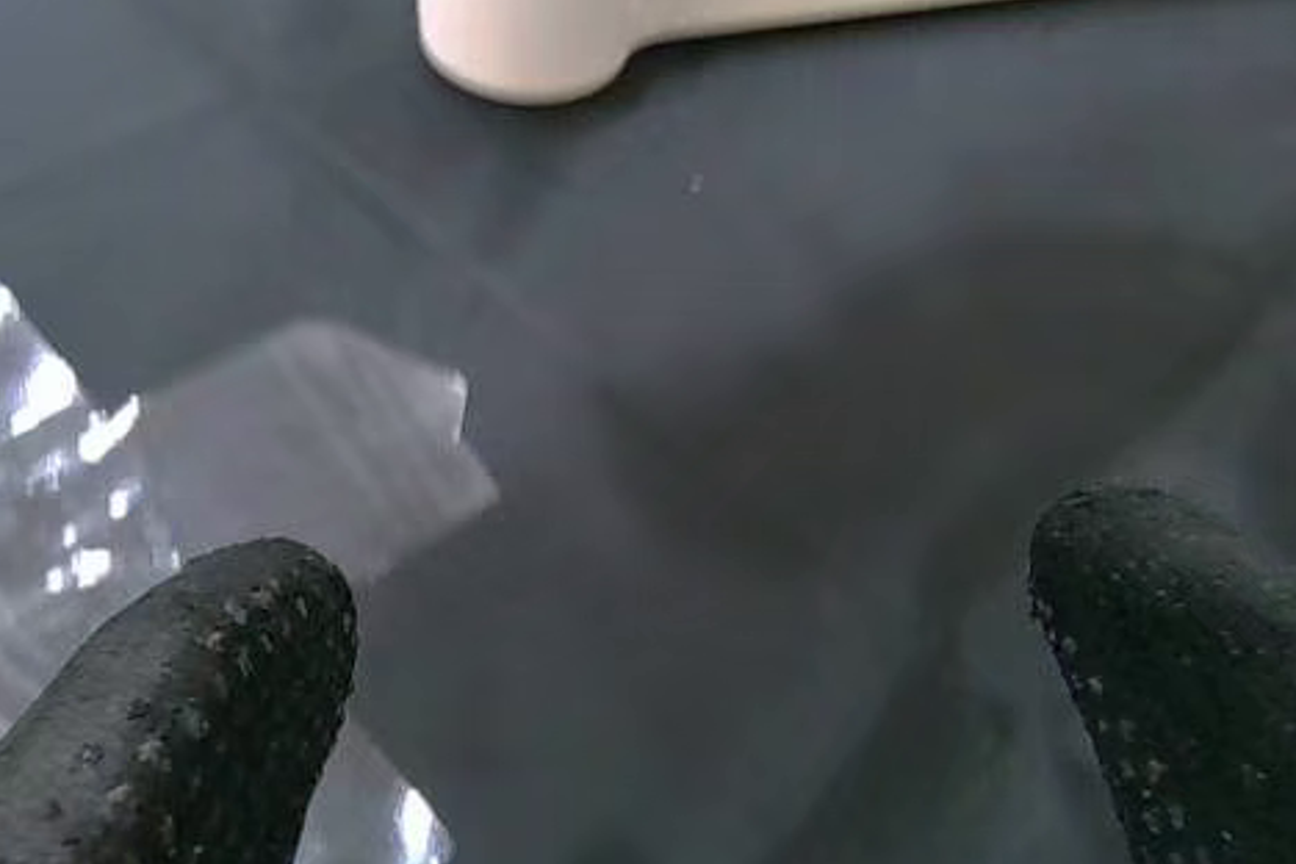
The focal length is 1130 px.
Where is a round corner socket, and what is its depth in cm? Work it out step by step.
Location: (533, 26)
Edges: (418, 11), (645, 2)
Size in the image = sqrt((645 - 418)**2 + (11 - 2)**2) = 227 px
Real size ~ 5.1 cm
Depth = focal length * real size / size in the image = 1130 * 5.1 / 227 = 25.4 cm
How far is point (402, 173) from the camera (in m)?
0.237
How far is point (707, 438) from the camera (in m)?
0.204
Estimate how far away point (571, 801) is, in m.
0.162
